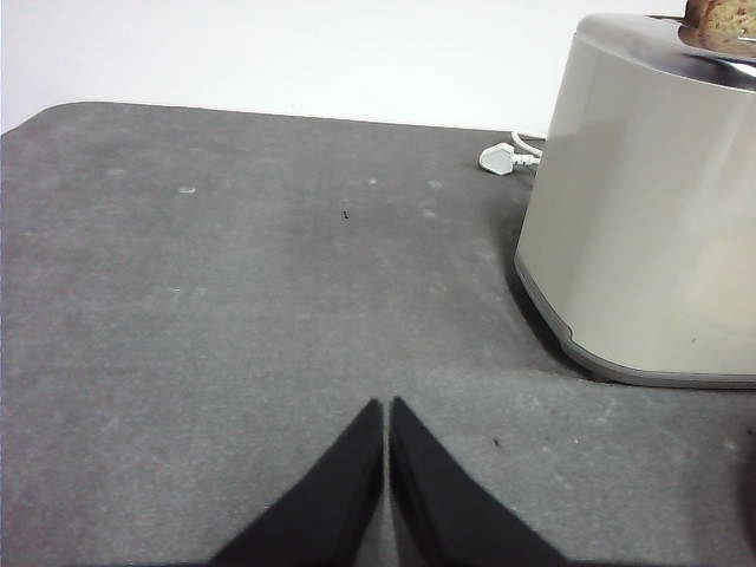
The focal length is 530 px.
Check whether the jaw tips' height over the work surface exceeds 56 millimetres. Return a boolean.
true
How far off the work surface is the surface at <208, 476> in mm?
0 millimetres
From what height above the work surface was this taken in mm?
212 millimetres
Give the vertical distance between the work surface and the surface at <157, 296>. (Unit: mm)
0 millimetres
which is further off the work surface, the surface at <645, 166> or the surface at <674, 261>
the surface at <645, 166>
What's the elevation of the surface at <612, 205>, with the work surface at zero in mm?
108 millimetres
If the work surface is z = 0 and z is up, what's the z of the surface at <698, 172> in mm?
137 millimetres
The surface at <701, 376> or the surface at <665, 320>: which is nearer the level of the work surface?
the surface at <701, 376>
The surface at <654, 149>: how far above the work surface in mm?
141 millimetres
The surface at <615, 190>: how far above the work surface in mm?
116 millimetres
